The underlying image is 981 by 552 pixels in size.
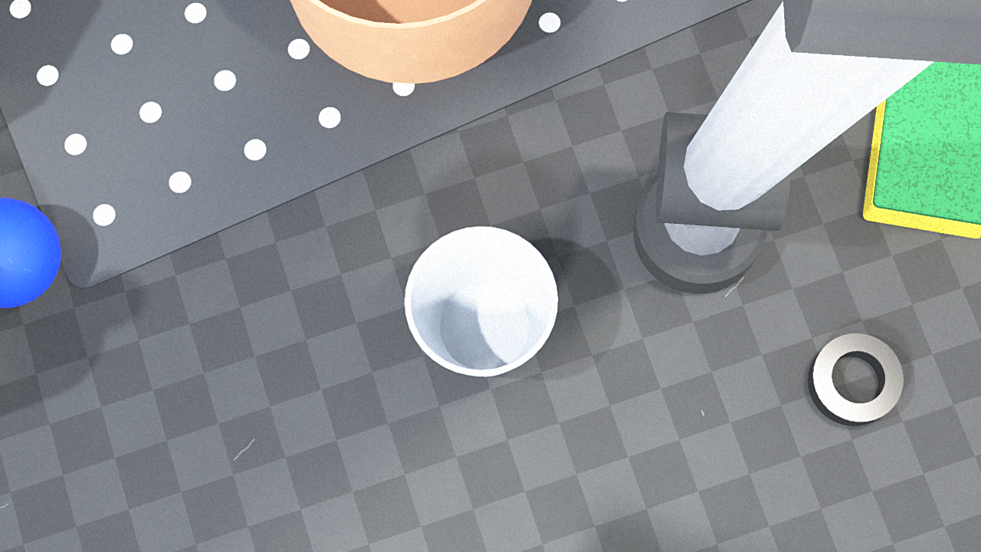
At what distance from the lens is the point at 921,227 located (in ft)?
3.051

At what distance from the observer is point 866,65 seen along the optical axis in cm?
41.5

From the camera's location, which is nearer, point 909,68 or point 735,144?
point 909,68

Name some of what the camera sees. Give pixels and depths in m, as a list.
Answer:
- cup [480, 301]: 0.927 m

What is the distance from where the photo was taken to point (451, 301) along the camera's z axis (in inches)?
36.52

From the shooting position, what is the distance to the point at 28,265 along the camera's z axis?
885mm

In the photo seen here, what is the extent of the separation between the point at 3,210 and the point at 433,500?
0.308 metres

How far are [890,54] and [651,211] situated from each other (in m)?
0.542

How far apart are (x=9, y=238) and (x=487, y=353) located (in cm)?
29.1

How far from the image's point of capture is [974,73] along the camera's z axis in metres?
0.924

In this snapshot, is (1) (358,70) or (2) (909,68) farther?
(1) (358,70)

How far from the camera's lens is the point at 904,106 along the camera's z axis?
0.920 metres

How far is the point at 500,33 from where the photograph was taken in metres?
0.943

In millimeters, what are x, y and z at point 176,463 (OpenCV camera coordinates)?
(-191, 114, 912)

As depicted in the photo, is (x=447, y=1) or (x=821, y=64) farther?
(x=447, y=1)

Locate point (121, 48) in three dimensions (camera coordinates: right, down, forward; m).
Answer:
(-0.240, -0.147, 0.974)

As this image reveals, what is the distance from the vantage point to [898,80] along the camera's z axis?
433 mm

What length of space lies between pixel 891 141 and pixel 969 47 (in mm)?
575
